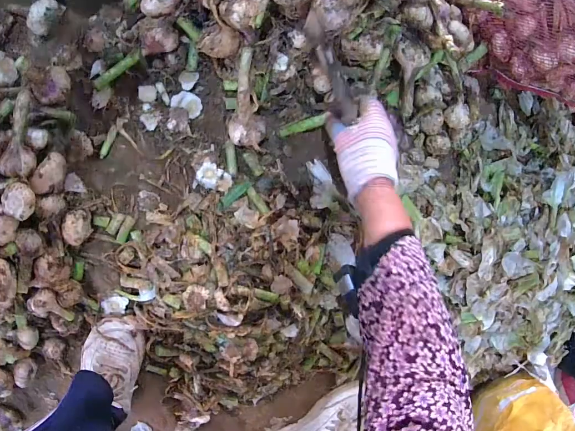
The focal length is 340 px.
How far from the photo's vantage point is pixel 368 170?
395mm

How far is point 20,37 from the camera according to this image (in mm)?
332

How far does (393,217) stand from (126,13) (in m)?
0.429

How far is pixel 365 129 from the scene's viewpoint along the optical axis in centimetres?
40.1

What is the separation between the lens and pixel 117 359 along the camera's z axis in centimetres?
42.6

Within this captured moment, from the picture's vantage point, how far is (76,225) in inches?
14.76

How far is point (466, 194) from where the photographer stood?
1.822 ft

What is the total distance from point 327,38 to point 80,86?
33.4 centimetres

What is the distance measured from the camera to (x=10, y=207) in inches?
12.02

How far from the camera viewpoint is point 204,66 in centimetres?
43.1

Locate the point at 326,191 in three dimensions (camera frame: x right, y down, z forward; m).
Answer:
(0.059, -0.035, 0.516)

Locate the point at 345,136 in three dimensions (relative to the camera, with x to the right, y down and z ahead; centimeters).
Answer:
(7.3, -9.4, 40.8)

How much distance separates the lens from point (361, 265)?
0.380m

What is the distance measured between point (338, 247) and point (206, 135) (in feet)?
0.821

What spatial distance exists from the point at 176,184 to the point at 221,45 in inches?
7.89

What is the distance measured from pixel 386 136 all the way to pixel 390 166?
0.123ft

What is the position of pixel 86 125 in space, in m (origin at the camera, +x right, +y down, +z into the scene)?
(-0.265, -0.117, 0.387)

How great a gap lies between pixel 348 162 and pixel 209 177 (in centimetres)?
18.8
